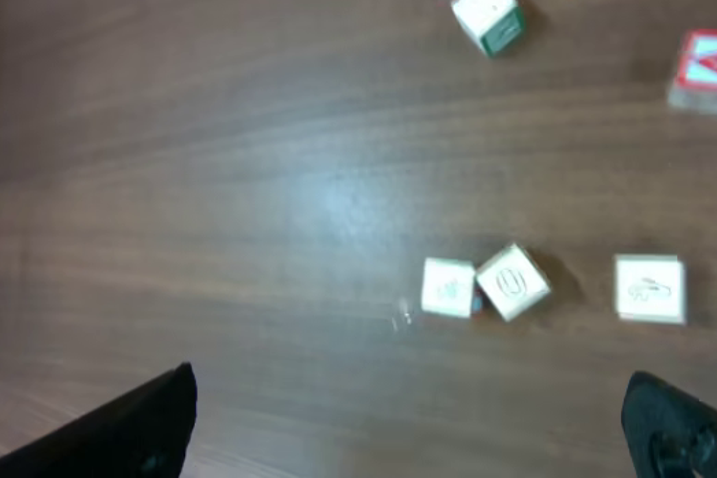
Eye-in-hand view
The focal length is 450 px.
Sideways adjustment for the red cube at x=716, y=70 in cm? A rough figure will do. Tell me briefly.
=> About 15cm to the right, I think.
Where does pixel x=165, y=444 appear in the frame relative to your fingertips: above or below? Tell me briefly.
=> Pixel x=165, y=444 appears below the fingertips in the frame.
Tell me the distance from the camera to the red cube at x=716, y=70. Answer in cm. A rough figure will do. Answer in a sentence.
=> That's 22cm.
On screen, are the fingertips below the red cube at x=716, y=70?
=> Yes.
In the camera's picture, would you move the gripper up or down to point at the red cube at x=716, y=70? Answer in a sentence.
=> Shift up.
